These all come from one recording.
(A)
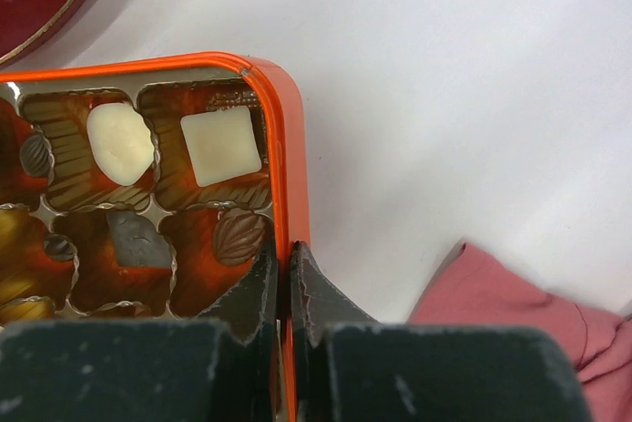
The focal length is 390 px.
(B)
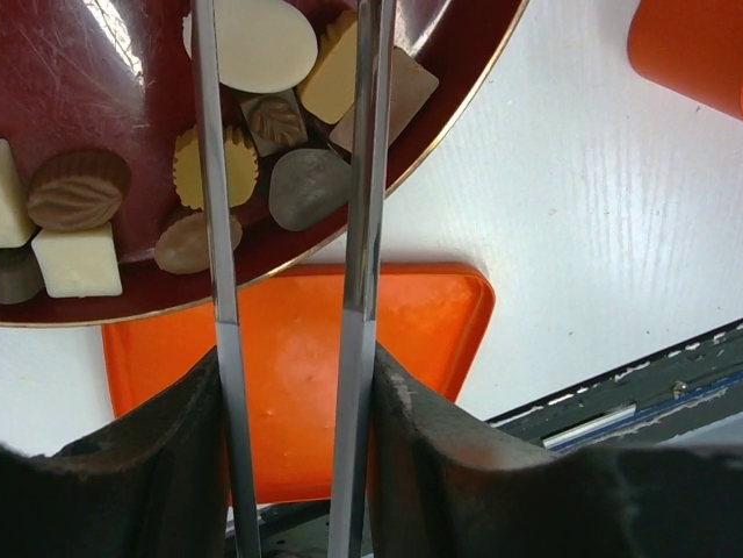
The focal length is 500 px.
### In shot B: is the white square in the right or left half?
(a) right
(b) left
(b)

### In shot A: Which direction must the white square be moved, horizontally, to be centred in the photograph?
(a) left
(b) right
(b)

